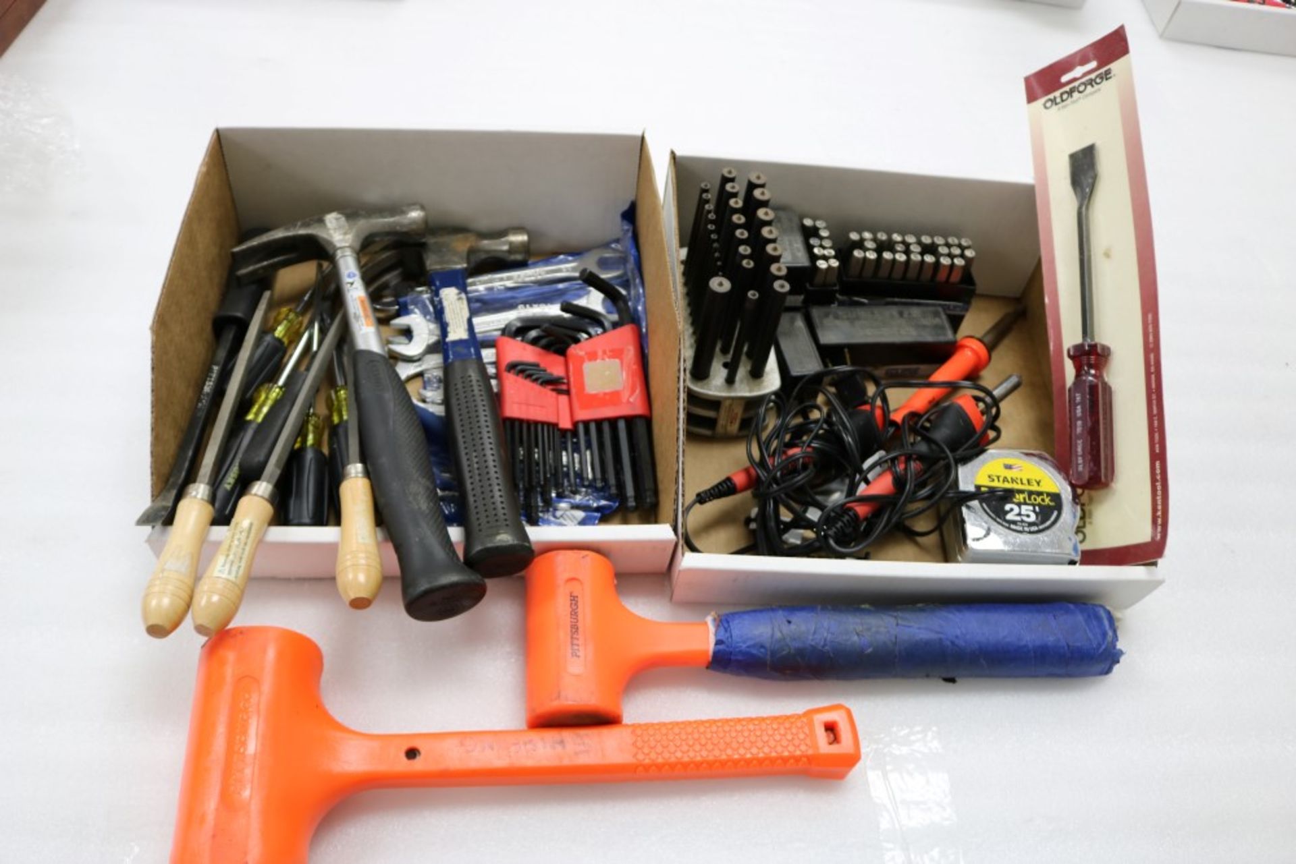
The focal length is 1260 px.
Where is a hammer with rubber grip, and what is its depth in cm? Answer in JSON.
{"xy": [383, 407], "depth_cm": 75.8}
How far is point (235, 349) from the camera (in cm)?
84.5
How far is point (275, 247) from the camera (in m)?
0.88
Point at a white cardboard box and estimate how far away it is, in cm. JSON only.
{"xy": [451, 195], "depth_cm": 92.7}
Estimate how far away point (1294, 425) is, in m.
0.96
